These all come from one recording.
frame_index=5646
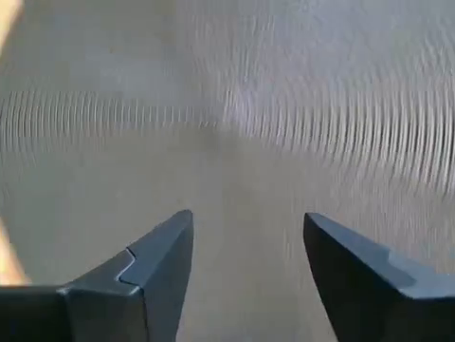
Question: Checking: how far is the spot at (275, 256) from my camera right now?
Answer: The spot at (275, 256) is at a depth of 20.6 centimetres.

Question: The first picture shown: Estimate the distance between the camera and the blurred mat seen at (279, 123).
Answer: The distance between the camera and the blurred mat seen at (279, 123) comes out to 20.8 centimetres.

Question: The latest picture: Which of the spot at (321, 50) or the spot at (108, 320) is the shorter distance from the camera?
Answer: Of the spot at (321, 50) and the spot at (108, 320), the lower depth value goes to the spot at (108, 320).

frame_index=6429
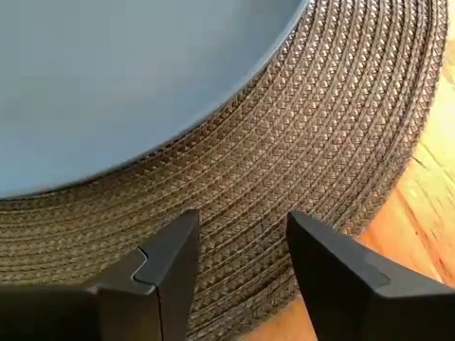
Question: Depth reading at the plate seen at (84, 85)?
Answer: Measured from the camera, the plate seen at (84, 85) is 12.8 centimetres away.

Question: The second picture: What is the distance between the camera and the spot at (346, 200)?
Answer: Along the camera's viewing axis, the spot at (346, 200) is 11.7 centimetres out.

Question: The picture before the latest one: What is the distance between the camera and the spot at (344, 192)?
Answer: The camera depth at the spot at (344, 192) is 20.0 centimetres.

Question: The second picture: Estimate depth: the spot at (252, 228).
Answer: The distance between the camera and the spot at (252, 228) comes out to 11.5 centimetres.

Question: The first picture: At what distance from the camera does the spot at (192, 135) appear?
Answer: The distance from the camera to the spot at (192, 135) is 21.6 centimetres.

